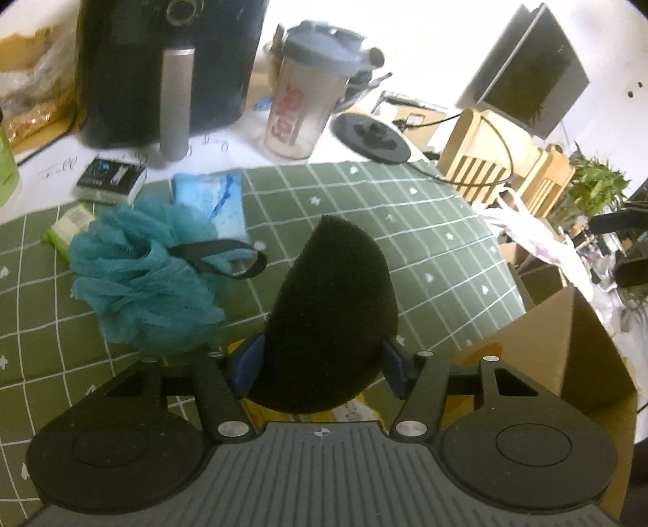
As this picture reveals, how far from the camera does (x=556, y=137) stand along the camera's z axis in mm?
1566

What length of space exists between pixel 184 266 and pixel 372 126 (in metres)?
0.453

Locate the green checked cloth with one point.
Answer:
(365, 219)

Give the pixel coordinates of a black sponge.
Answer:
(330, 320)

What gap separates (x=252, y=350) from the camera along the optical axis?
0.382ft

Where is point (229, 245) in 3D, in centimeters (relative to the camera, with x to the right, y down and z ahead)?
(-5.7, -1.5, 18.0)

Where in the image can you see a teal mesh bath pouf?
[142,276]

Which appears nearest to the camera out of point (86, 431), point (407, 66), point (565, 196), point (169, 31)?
point (86, 431)

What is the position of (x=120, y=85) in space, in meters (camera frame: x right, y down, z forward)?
(-0.222, -0.203, 0.230)

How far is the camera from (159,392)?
0.069m

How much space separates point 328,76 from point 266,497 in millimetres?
343

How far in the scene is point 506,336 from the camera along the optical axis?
22.0cm

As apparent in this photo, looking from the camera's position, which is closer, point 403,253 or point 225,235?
point 225,235

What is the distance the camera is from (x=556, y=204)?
3.728 feet

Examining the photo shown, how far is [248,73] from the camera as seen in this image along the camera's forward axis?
34.3 centimetres

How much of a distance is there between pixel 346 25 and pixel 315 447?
0.865m

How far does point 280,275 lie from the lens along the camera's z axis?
292 mm

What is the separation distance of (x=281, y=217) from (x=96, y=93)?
0.280 m

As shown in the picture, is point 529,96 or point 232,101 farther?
point 529,96

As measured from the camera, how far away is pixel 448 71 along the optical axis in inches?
33.15
